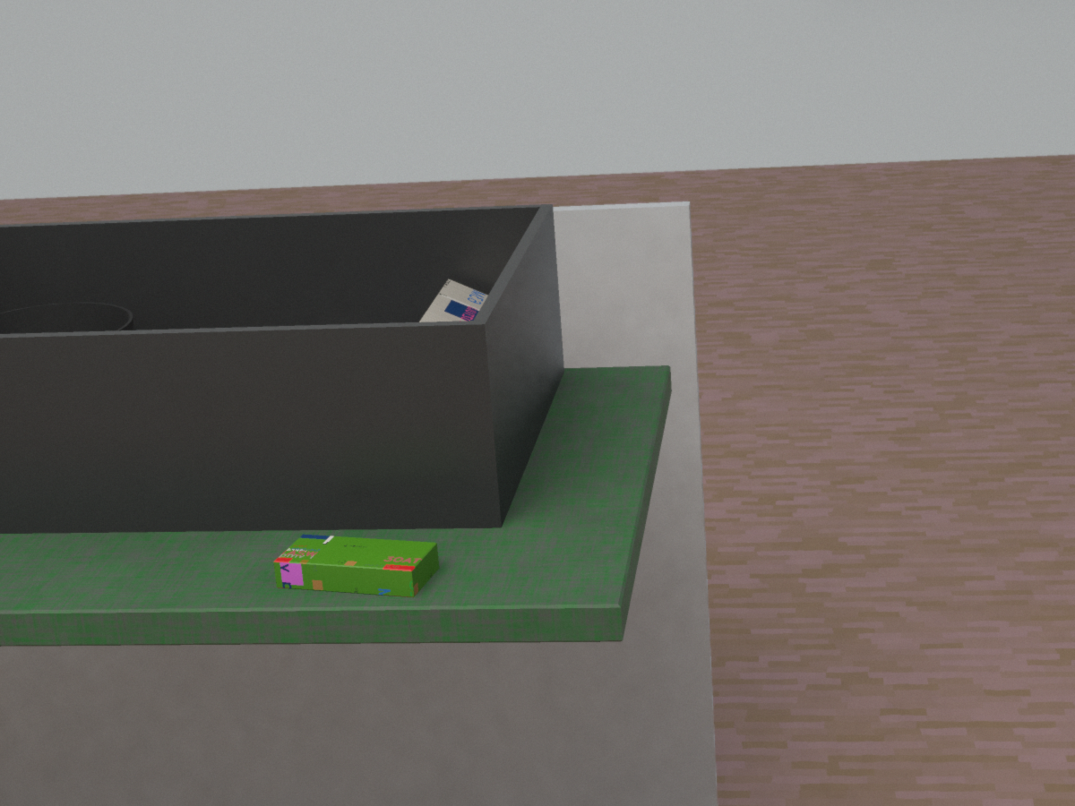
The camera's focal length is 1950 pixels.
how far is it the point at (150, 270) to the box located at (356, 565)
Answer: About 0.61m
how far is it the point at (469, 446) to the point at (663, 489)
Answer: About 0.72m
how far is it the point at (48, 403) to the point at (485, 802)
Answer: About 1.01m
